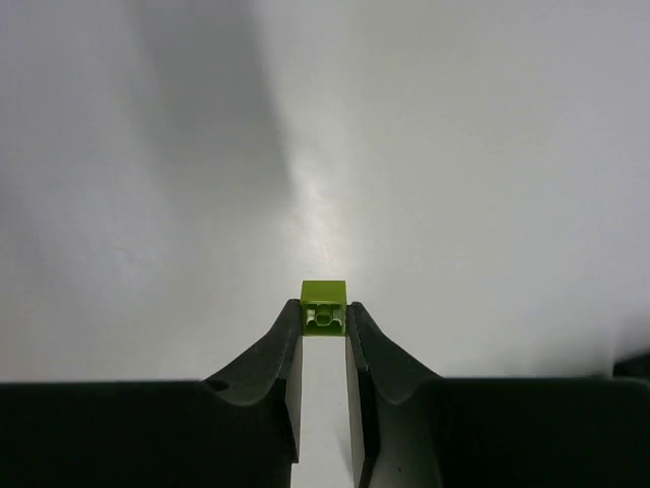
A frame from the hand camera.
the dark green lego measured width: 1.5 cm
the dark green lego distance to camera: 13.5 cm
